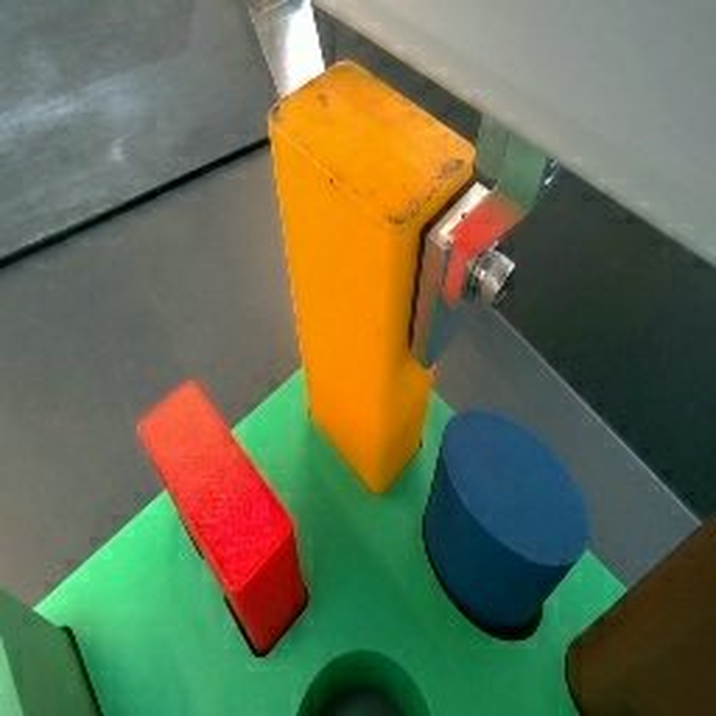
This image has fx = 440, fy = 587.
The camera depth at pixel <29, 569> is 232 millimeters.
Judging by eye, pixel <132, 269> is 346 millimeters from the camera.
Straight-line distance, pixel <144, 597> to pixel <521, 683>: 149 millimeters.
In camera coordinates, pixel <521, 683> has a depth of 156 millimeters.
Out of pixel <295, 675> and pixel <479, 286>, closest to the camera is pixel <479, 286>.
